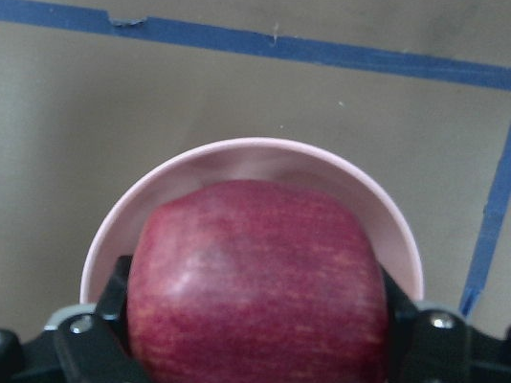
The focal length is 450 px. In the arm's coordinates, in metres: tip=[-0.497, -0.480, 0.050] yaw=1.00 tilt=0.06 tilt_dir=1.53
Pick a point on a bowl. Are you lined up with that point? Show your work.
Bowl: at (260, 158)
Where the gripper would land: (244, 277)
Error right in the picture: about 0.009 m
Error up in the picture: about 0.040 m
Picture right, in the arm's axes = (cos(yaw), sin(yaw)) = (cos(1.00), sin(1.00)) = (0.540, 0.841)
Picture up, in the arm's axes = (-sin(yaw), cos(yaw)) = (-0.841, 0.540)
Move = error right * picture right + error up * picture up = 0.009 * (0.540, 0.841) + 0.040 * (-0.841, 0.540) = (-0.029, 0.029) m
New position = tip + move = (-0.497, -0.480) + (-0.029, 0.029) = (-0.526, -0.451) m
Distance to move = sqrt((-0.029)^2 + 0.029^2) = 0.041 m
Lined up (within 0.02 m)? 0.041 >= 0.02, so no
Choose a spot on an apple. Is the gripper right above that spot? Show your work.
Apple: at (256, 294)
Where the gripper would land: (244, 277)
Error right in the picture: about 0.000 m
Error up in the picture: about 0.015 m (measured in the arm's xy plane; from this camera angle, the point appears below the landing spot)
Picture right, in the arm's axes = (cos(yaw), sin(yaw)) = (cos(1.00), sin(1.00)) = (0.540, 0.841)
Picture up, in the arm's axes = (-sin(yaw), cos(yaw)) = (-0.841, 0.540)
Move = error right * picture right + error up * picture up = 0.000 * (0.540, 0.841) + 0.015 * (-0.841, 0.540) = (-0.013, 0.008) m
New position = tip + move = (-0.497, -0.480) + (-0.013, 0.008) = (-0.510, -0.472) m
Distance to move = sqrt((-0.013)^2 + 0.008^2) = 0.015 m
Lined up (within 0.02 m)? 0.015 < 0.02, so yes
